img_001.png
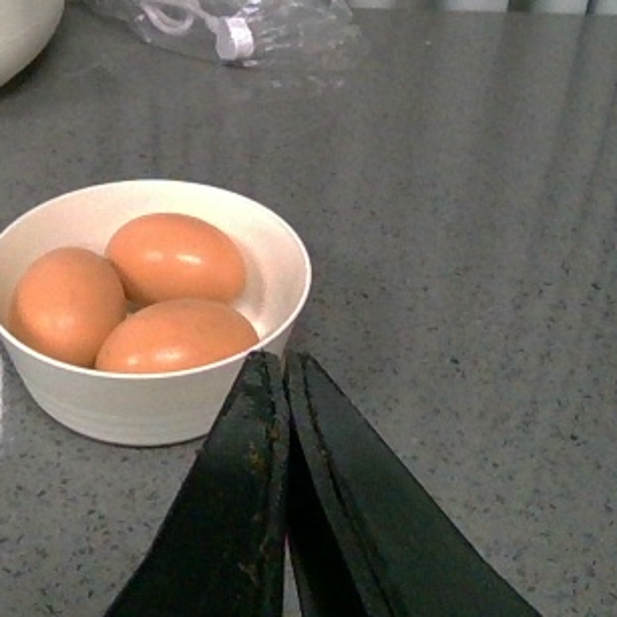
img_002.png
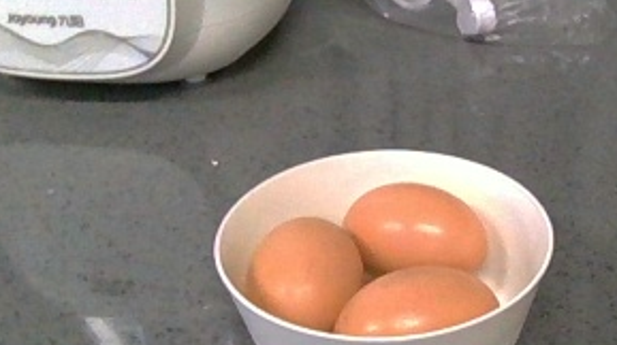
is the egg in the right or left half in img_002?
Right.
